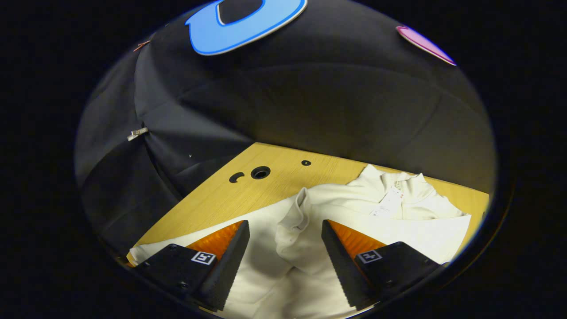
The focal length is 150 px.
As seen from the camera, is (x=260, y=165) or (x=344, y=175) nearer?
(x=344, y=175)

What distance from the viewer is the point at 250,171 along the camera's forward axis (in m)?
0.388

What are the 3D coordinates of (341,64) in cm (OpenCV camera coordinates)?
(9.1, -17.7, 15.9)

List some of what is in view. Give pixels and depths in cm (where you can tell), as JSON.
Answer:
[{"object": "garment", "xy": [398, 230]}, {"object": "white tag", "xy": [392, 199]}, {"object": "table", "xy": [212, 199], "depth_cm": 33.2}]

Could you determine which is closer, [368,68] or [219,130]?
[368,68]

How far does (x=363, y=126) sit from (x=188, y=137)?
22.98 inches

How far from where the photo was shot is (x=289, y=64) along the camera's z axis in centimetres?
19.0

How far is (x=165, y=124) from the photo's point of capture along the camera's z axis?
0.413 metres

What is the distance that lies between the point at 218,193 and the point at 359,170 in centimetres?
37.1

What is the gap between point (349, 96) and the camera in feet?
0.683

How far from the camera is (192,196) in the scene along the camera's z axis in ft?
1.161

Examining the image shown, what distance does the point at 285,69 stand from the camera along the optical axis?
20.3 cm

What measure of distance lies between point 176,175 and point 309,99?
0.687m

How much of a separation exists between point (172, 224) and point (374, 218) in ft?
1.667

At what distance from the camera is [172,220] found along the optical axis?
11.78 inches

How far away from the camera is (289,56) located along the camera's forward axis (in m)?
0.175

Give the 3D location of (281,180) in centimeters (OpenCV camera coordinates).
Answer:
(-0.8, 4.8, 34.4)

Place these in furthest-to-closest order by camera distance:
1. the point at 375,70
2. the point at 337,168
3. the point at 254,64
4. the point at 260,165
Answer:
the point at 260,165
the point at 337,168
the point at 254,64
the point at 375,70
